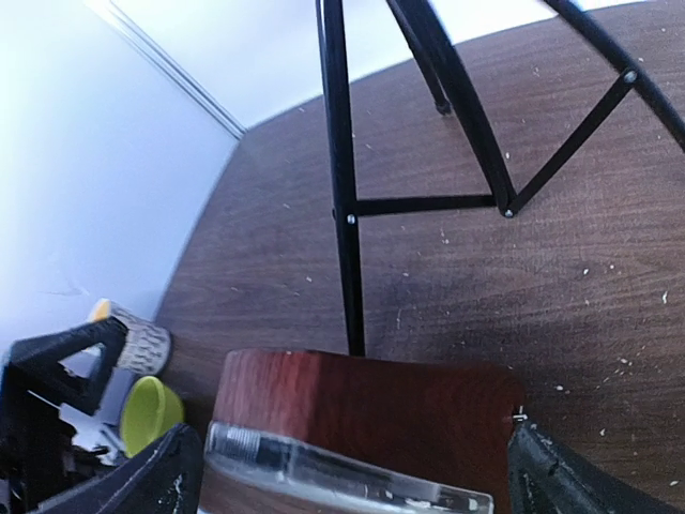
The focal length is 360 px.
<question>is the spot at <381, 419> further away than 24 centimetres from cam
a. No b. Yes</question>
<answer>a</answer>
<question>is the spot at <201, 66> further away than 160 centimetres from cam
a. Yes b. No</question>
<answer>b</answer>
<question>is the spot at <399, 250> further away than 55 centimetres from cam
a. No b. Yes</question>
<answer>a</answer>
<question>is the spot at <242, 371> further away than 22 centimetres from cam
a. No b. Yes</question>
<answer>a</answer>
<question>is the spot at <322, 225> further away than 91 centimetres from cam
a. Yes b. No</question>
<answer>b</answer>
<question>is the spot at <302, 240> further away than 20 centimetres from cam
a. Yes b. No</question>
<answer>a</answer>
